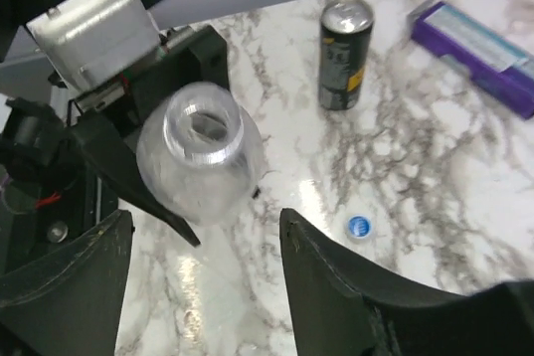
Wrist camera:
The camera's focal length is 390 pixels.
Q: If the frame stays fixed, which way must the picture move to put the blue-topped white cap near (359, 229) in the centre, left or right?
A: left
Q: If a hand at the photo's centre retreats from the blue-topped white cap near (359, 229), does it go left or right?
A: left
